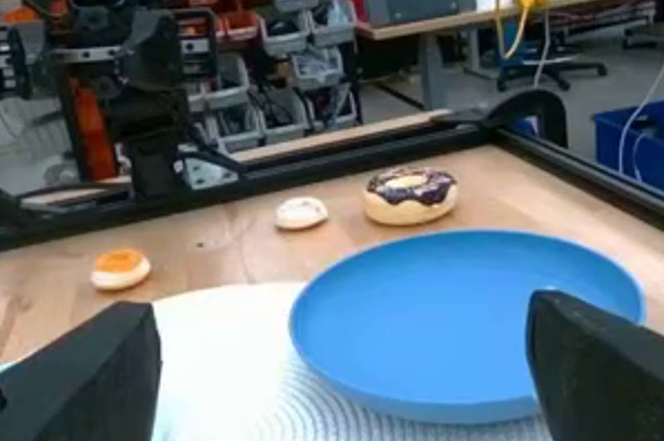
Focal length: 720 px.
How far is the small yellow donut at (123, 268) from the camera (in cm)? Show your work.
Real size ≈ 4.8 cm
Opposite edges: (94, 270), (150, 270)
Apparent size = 150 - 94 = 56 px
Distance from the camera = focal length · real size / apparent size = 720 · 4.8 / 56 = 61.7 cm
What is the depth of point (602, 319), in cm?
9.2
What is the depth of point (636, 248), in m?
0.501
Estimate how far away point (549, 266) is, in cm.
45.4
